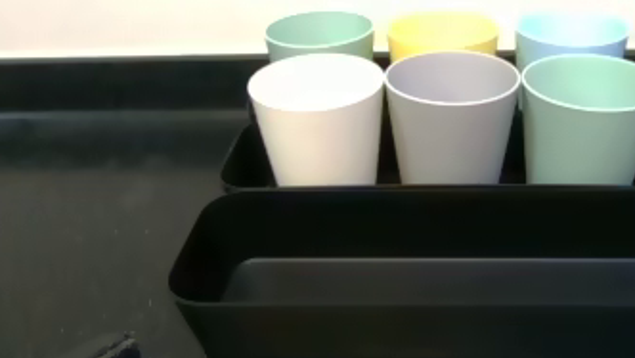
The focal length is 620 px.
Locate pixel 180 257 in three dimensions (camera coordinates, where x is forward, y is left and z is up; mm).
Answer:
(306, 63, -37)

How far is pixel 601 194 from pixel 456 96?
0.11 meters

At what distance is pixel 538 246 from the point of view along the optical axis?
0.33 m

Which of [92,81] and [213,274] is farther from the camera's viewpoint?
[92,81]

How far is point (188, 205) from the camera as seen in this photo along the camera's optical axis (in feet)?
1.40

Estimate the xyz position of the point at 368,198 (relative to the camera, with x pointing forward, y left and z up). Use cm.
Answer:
(33.3, -2.8, -1.0)

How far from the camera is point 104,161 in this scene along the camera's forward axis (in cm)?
48.7

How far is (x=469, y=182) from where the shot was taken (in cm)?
35.4

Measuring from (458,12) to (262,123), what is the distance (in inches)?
6.96

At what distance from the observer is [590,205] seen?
31.5 cm

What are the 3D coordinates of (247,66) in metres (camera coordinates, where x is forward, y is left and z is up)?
(0.510, 0.053, 0.090)

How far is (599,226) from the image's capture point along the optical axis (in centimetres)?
32.0

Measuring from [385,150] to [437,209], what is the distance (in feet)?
0.23

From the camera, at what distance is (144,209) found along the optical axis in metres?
0.43

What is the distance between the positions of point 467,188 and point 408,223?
3.8 cm

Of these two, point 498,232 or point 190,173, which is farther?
point 190,173

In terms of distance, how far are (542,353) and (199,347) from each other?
0.17 m

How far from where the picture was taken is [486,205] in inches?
12.77

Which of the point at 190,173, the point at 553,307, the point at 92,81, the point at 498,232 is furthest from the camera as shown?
the point at 92,81

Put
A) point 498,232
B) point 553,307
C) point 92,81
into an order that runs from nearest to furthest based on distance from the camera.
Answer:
point 553,307 → point 498,232 → point 92,81

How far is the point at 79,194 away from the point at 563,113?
0.32m

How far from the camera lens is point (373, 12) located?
0.49 m

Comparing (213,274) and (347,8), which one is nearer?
(213,274)
